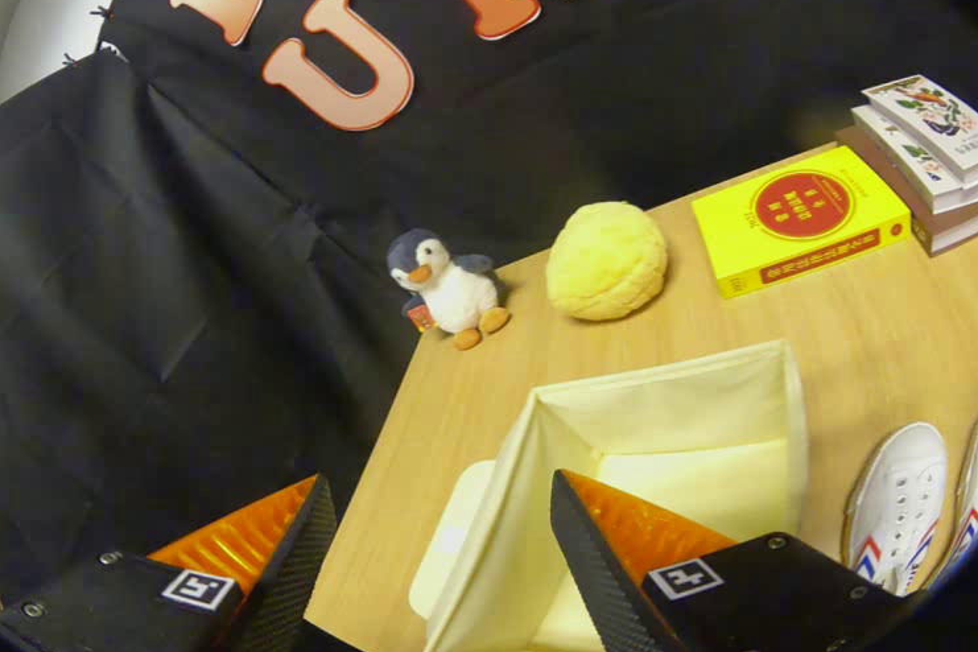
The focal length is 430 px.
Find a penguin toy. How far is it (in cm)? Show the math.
Pixel: (448, 288)
Endpoints: (386, 258), (509, 322)
Size in the image = sqrt((509 - 386)^2 + (322 - 258)^2) = 139 px
Real size: about 23.0 cm
Depth = focal length * real size / size in the image = 430 * 23.0 / 139 = 71.2 cm
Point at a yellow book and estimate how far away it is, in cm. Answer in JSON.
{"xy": [796, 219], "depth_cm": 36.4}
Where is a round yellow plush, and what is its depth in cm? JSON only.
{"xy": [607, 261], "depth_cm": 48.2}
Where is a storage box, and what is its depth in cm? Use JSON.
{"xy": [665, 415], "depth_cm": 28.9}
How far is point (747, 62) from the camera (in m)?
0.43
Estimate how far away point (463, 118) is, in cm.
72.3
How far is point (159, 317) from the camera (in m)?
0.83
